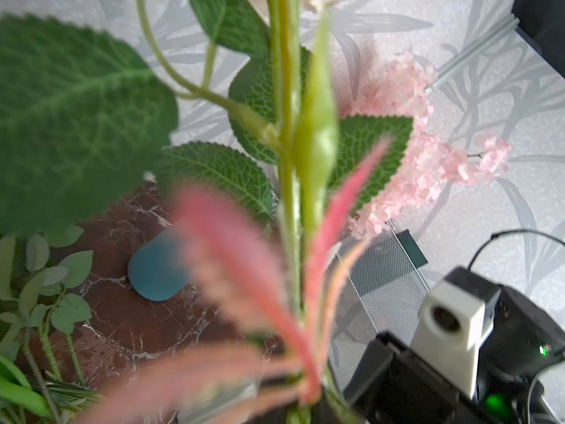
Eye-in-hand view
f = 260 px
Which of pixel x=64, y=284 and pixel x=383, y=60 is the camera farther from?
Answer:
pixel x=383, y=60
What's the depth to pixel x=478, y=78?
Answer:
74.5 cm
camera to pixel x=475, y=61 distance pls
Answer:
75.2 cm
